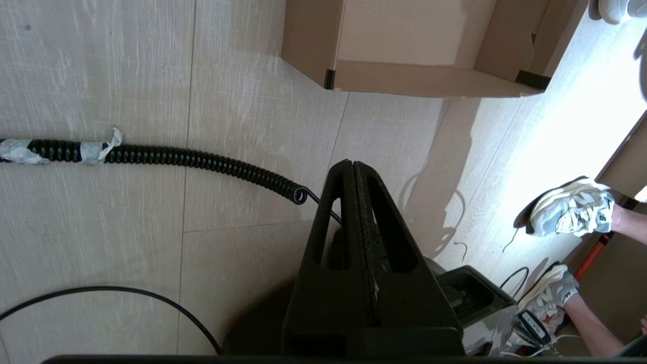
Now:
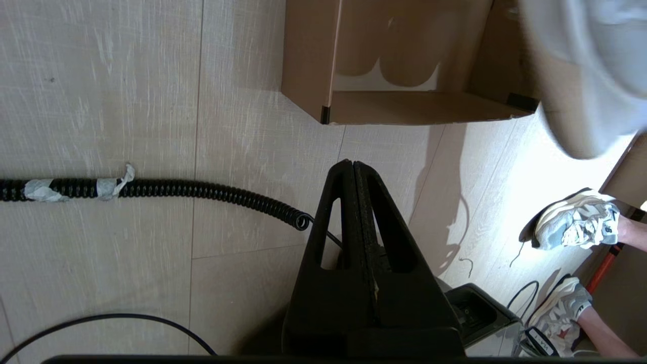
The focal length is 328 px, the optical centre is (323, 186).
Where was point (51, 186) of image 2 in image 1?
[30, 147]
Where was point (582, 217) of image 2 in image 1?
[577, 205]
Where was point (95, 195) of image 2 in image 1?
[78, 159]
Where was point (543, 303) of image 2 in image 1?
[531, 289]
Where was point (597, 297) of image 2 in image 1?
[584, 284]
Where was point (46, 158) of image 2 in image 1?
[24, 116]
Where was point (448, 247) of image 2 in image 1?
[444, 230]
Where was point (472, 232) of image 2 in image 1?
[469, 216]
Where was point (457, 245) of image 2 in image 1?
[453, 229]
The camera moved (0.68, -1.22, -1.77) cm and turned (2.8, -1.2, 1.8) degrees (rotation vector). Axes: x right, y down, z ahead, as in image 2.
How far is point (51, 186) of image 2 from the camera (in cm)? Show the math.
Match in image 1: (30, 147)
Lens distortion: small
Corrected for the turn = (30, 147) rotated by (-2.8, 1.2, -1.8) degrees = (42, 173)
Shift in y = 173 - 186 = -13 px
Pixels from centre = 173 - 186 = -13 px
Depth = (focal length * move down - pixels from centre * move ahead) / shift = (328 * (-1.22) - (-13) * (-1.77)) / (-13) = (-400.16 - 23.01) / (-13) = -423.17 / (-13) = 32.6 cm
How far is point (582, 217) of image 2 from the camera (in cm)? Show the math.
Match in image 1: (577, 205)
Lens distortion: small
Corrected for the turn = (577, 205) rotated by (-2.8, 1.2, -1.8) degrees = (590, 213)
Shift in x = 590 - 582 = 8 px, too small to triangulate
Estimated depth: about 82.9 cm
